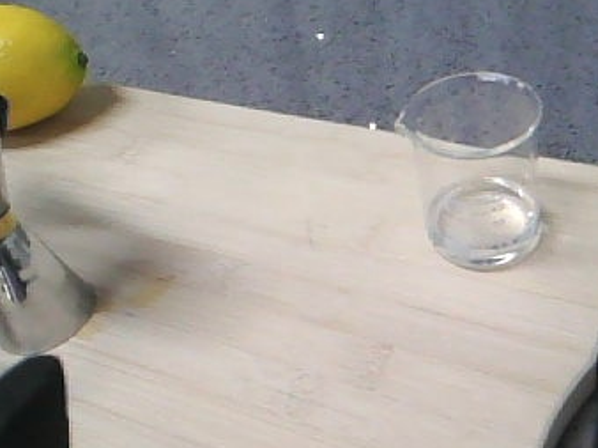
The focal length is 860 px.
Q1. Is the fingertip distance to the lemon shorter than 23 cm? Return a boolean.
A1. false

